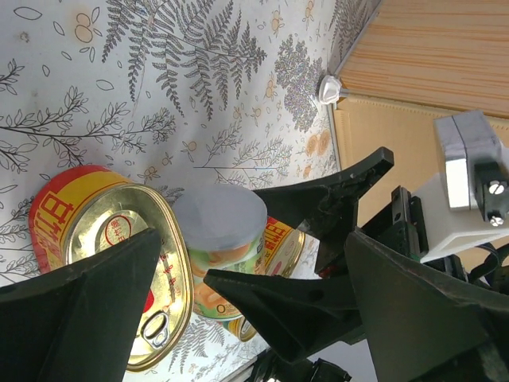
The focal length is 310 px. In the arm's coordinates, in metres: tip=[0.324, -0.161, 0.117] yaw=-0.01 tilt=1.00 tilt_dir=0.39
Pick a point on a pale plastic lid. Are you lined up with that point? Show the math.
Pale plastic lid: pixel (219, 216)
Spot straight below the gripper: (160, 194)
Gap right in the image ≈ 0.042 m
Gap up in the image ≈ -0.038 m
Image right, in the arm's axes = (cos(yaw), sin(yaw)) = (cos(-0.01), sin(-0.01)) = (1.000, -0.010)
Image up, in the arm's axes = (-sin(yaw), cos(yaw)) = (0.010, 1.000)
Move = gap right × image right + gap up × image up = 0.042 × (1.000, -0.010) + (-0.038) × (0.010, 1.000) = (0.042, -0.038) m
New position = tip + move = (0.324, -0.161) + (0.042, -0.038) = (0.366, -0.199) m
Length of the move = √(0.042² + (-0.038)²) = 0.057 m
Lined up (within 0.02 m)? 0.057 ≥ 0.02, so no
